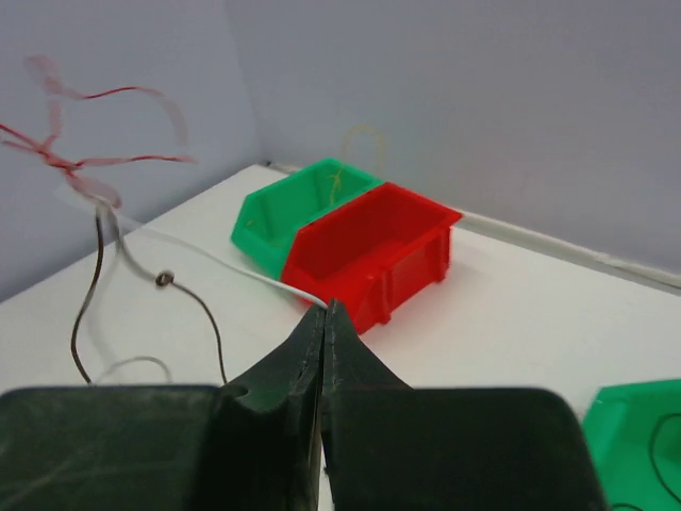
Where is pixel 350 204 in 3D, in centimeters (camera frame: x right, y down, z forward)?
(1.0, -6.3, 49.4)

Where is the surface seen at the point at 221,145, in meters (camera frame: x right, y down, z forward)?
(-0.223, -0.209, 0.775)

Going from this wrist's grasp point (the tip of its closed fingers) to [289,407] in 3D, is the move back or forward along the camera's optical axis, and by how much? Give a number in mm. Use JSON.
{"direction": "back", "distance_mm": 95}

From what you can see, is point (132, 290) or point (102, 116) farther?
point (102, 116)

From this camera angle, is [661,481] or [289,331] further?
[289,331]

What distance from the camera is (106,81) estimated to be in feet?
1.956

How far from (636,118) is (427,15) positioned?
251 mm

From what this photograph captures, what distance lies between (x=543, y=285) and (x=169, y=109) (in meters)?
0.611

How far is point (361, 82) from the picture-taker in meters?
0.600

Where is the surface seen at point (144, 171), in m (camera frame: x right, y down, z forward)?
(-0.322, -0.141, 0.679)

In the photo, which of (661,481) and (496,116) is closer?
(661,481)

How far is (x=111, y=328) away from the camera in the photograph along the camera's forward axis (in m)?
0.491

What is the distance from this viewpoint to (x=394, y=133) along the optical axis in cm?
61.2

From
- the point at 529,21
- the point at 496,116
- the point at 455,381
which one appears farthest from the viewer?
the point at 496,116

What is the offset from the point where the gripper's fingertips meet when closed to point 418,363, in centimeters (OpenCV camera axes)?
(7.8, 8.1, 25.2)

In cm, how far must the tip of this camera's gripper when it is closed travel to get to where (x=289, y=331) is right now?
31.5

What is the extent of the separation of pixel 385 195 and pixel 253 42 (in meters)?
0.389

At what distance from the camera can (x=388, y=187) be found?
51.4 centimetres

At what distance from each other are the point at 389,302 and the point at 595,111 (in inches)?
11.34

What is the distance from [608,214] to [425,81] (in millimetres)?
271

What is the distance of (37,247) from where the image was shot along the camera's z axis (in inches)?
23.48

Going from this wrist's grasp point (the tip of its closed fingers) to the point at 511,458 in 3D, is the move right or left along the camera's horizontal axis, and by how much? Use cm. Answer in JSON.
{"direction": "right", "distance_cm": 1.8}

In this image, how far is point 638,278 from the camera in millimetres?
467

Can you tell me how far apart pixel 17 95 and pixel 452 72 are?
0.544m

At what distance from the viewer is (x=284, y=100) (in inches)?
28.54

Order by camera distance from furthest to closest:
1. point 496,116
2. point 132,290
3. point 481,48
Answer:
point 132,290, point 496,116, point 481,48

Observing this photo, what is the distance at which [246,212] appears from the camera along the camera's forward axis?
54.7 cm
